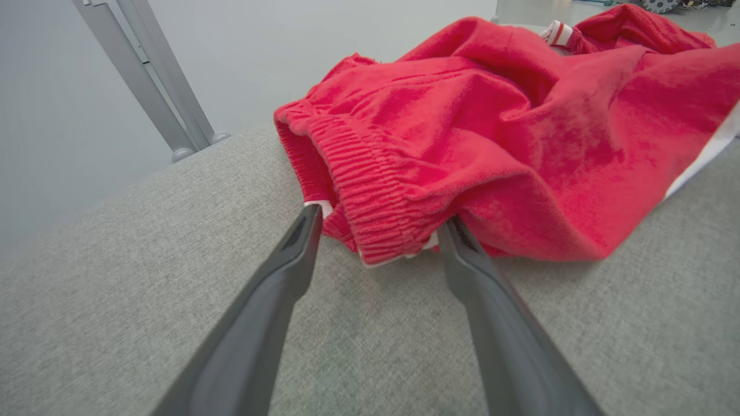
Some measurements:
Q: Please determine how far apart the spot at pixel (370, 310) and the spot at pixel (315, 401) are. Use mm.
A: ~39 millimeters
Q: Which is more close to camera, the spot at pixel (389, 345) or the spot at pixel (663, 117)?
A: the spot at pixel (389, 345)
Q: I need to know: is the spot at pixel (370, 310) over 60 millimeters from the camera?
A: yes
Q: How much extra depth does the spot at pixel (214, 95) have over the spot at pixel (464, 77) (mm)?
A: ~376 millimeters
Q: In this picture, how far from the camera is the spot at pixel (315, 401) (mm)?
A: ~101 millimeters
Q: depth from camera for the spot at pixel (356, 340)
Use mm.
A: ~115 millimeters
